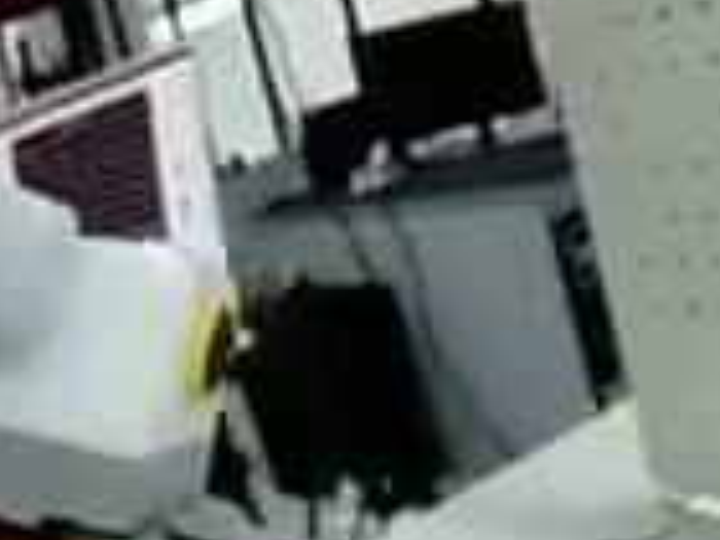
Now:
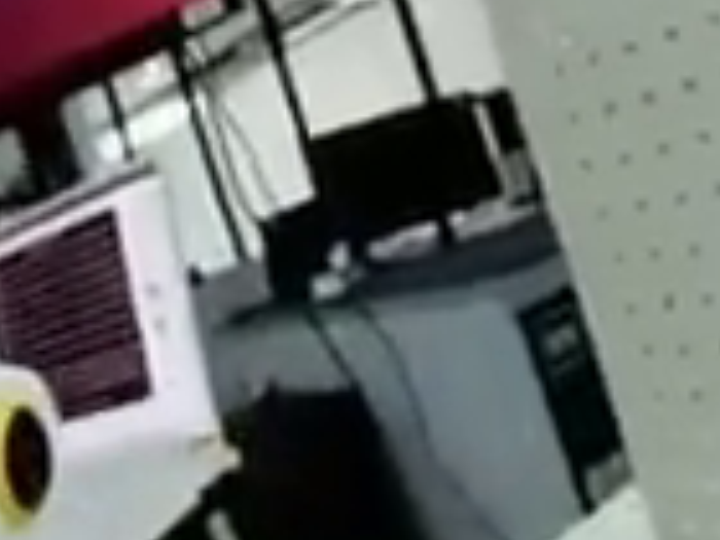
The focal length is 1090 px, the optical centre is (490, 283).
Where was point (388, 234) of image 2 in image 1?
[429, 134]
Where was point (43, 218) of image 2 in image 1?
[77, 97]
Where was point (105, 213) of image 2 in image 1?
[137, 94]
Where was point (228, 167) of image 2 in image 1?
[277, 58]
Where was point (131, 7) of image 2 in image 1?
out of view
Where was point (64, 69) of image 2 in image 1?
out of view
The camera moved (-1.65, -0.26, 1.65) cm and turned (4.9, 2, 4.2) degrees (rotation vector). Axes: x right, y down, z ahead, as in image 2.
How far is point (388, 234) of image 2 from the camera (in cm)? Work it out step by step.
In image 1: (429, 134)
Lens distortion: small
With the camera's turn undone = (429, 134) rotated by (-4.9, -2, -4.2) degrees = (384, 234)
Parallax in x = 384 - 388 = -4 px, too small to triangulate
Estimated depth ≈ 308.6 cm
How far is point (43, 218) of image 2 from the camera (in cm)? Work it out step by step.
In image 1: (77, 97)
Lens distortion: too large to triangulate
Estimated depth ≈ 87.0 cm
